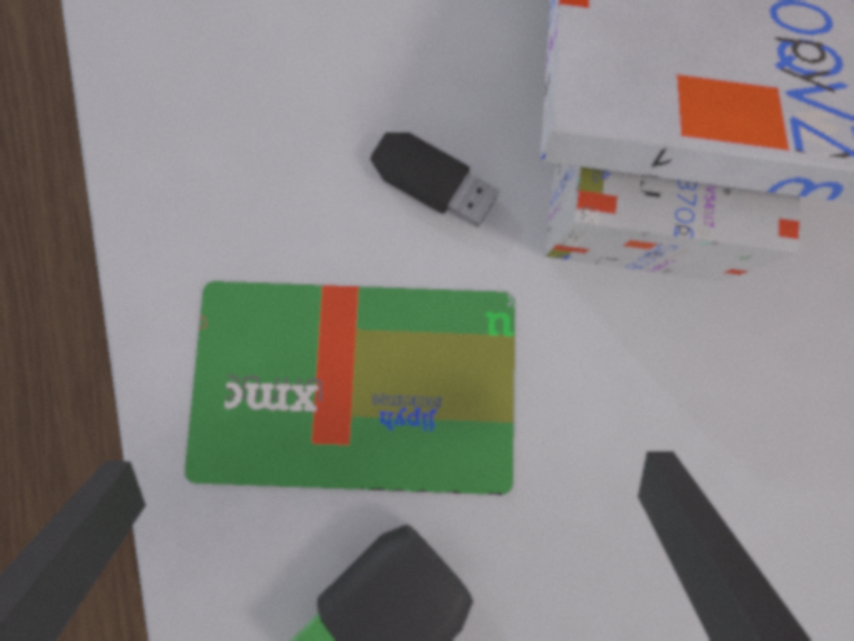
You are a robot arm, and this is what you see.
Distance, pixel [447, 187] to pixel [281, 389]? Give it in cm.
7.0
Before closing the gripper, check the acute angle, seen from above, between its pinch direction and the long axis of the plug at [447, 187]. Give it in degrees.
32
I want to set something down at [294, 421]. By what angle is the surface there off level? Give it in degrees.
0
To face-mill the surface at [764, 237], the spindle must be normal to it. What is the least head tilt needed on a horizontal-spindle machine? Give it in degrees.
89
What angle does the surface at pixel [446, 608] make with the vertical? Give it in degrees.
78
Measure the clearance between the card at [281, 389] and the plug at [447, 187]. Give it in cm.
1.7
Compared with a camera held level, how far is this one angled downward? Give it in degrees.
82
